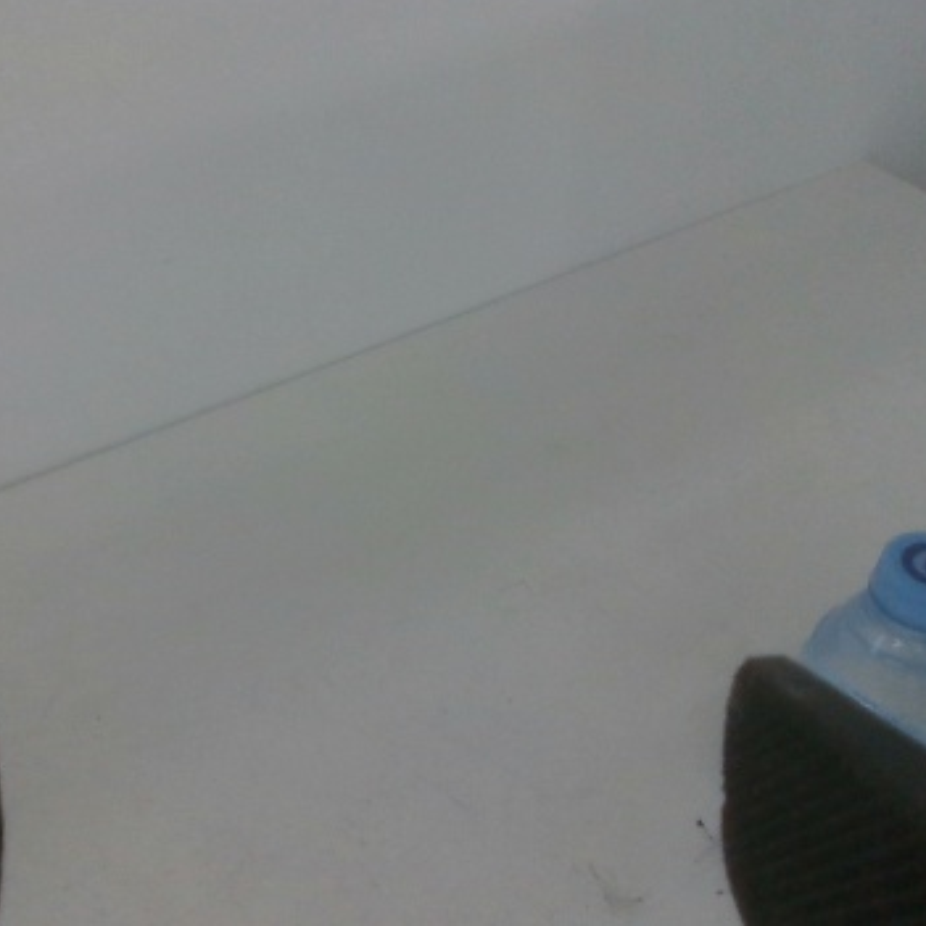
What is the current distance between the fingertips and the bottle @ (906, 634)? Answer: The bottle @ (906, 634) is 38.1 centimetres away.
